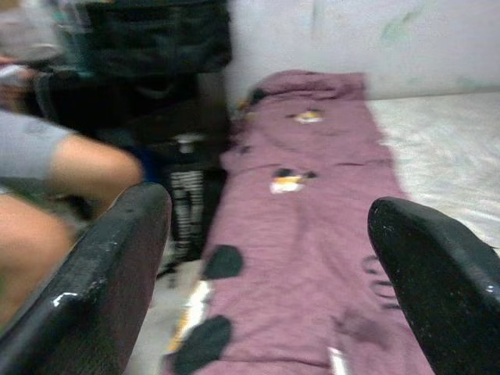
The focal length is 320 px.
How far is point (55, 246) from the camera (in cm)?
54.3
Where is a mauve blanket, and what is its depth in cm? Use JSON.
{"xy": [309, 292], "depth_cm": 52.2}
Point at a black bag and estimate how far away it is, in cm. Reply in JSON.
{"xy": [144, 38], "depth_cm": 95.7}
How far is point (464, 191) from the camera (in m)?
0.748
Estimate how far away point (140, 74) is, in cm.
100.5
